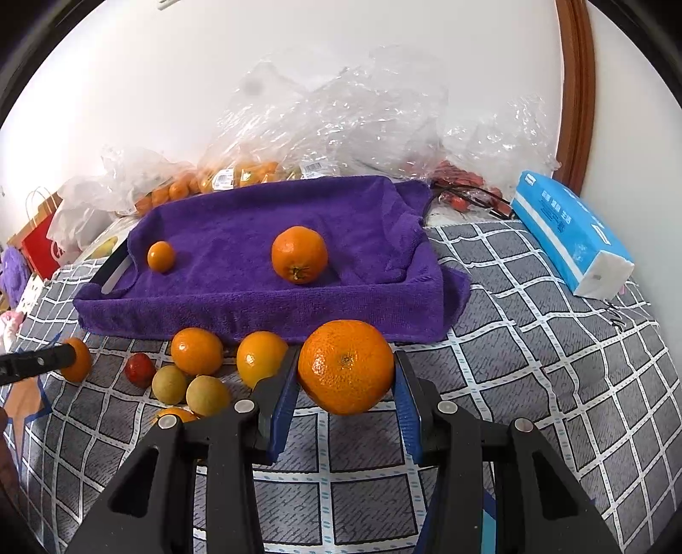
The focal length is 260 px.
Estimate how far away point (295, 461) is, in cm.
10.8
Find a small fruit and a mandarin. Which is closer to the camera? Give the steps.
Small fruit: at (161, 256), depth ~ 21.4 cm
Mandarin: at (299, 254), depth ~ 18.1 cm
Depths: 18.1 < 21.4
Closer to the camera: mandarin
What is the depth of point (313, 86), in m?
0.341
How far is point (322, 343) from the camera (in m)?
0.102
